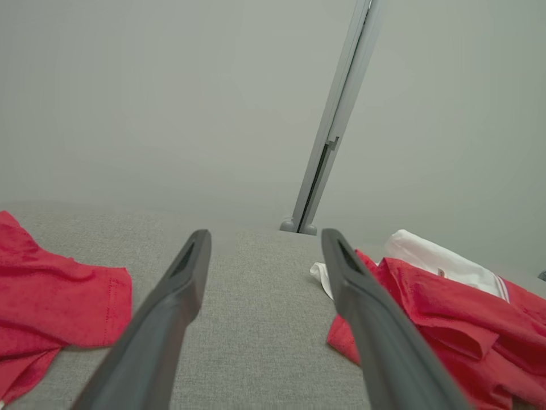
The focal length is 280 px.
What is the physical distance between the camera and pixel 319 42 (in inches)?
25.28

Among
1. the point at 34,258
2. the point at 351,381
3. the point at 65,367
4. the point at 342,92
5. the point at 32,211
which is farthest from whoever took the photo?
the point at 342,92

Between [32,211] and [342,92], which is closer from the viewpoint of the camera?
[32,211]

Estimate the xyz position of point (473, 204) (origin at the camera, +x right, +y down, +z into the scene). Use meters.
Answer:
(0.629, -0.003, 0.863)

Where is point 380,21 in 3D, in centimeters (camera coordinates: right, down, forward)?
(24.4, -41.6, 64.1)

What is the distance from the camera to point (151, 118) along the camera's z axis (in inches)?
25.77

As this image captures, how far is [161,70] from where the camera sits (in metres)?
0.62

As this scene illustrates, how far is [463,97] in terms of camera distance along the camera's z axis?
2.394 ft

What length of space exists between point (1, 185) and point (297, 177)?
745 millimetres

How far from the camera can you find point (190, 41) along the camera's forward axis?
0.60 m

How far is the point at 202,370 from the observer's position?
205mm

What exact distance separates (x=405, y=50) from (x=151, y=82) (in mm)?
596

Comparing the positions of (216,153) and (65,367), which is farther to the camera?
(216,153)

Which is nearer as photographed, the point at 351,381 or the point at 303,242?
the point at 351,381

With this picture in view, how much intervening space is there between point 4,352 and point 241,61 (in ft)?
2.08

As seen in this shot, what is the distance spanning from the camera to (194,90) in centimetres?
64.5

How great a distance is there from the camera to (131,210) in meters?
0.42

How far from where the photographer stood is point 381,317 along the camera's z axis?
6.7 cm

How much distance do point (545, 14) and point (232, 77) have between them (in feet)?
2.61

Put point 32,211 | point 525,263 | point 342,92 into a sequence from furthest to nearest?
1. point 525,263
2. point 342,92
3. point 32,211

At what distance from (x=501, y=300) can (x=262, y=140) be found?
1.887 feet

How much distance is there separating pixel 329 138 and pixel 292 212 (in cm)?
22.7

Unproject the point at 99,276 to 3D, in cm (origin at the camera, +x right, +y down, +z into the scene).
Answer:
(-14.8, 6.1, 23.3)
